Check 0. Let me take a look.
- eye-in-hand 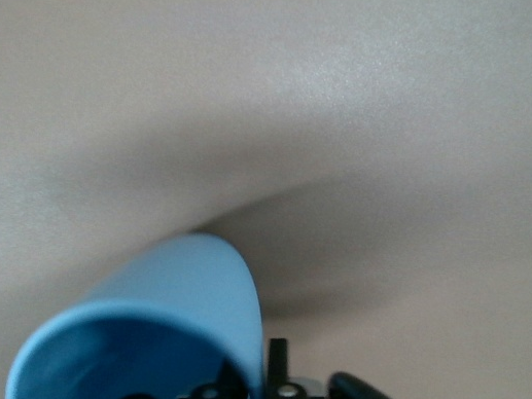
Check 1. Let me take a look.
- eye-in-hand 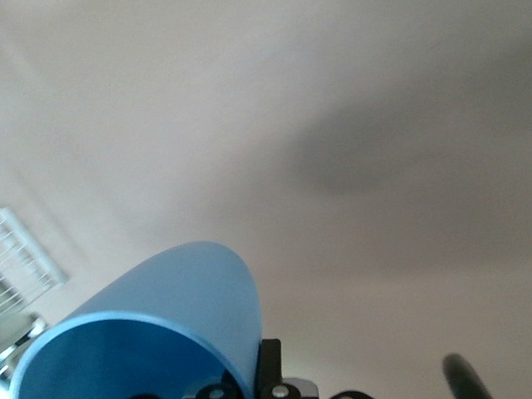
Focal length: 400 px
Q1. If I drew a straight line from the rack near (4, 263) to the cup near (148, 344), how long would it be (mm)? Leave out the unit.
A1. 1147

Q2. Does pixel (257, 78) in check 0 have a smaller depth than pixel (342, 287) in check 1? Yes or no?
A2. Yes

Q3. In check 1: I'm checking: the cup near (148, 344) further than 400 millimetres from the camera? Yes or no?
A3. No

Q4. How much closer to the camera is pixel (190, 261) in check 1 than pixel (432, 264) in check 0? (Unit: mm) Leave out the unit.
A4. 58

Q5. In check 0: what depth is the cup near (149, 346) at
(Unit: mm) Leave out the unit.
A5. 192

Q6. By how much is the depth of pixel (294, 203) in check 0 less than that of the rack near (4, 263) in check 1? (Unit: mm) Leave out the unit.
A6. 903

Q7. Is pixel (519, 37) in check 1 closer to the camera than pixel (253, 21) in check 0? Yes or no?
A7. No

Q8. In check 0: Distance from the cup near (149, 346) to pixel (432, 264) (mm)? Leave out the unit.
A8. 154

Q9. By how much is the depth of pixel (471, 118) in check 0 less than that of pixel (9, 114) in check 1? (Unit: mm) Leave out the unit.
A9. 498

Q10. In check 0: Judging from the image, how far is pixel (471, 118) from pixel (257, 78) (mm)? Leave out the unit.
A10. 111

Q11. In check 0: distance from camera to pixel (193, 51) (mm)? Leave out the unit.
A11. 201

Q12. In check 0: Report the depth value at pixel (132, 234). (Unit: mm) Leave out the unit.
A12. 221

